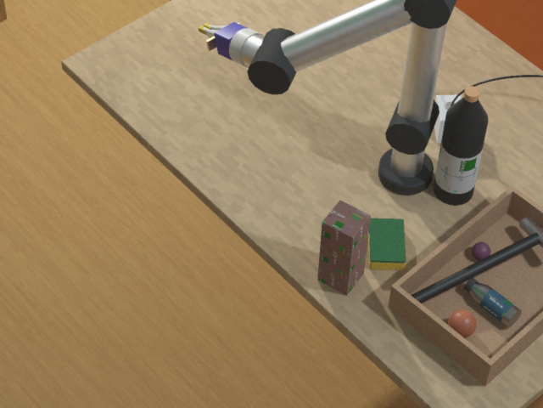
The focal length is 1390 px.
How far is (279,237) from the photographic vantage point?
295.9 centimetres

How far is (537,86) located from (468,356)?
81.7cm

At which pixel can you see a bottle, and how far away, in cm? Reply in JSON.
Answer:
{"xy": [493, 303], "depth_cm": 281.0}

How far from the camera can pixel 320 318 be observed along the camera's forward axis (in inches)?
156.20

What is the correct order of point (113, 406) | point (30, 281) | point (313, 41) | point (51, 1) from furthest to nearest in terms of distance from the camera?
point (51, 1)
point (30, 281)
point (113, 406)
point (313, 41)

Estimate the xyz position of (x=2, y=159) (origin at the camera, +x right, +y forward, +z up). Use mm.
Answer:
(-832, 4318, 138)

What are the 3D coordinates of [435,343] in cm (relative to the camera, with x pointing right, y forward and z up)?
(32.9, 279.0, -27.9)

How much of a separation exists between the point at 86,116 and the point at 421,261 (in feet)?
6.162

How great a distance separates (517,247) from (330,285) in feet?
1.286

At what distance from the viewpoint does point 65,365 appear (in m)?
3.851

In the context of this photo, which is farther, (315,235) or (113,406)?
(113,406)

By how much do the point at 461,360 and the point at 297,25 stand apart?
3.322 ft

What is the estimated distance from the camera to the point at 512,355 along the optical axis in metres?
2.751

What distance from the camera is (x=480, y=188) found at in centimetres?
305.6

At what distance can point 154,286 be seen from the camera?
402.5cm

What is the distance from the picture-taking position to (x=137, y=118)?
3.165 meters

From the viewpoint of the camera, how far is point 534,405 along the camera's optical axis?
149.69 inches

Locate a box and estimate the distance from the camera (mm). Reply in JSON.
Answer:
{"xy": [343, 247], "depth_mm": 2758}
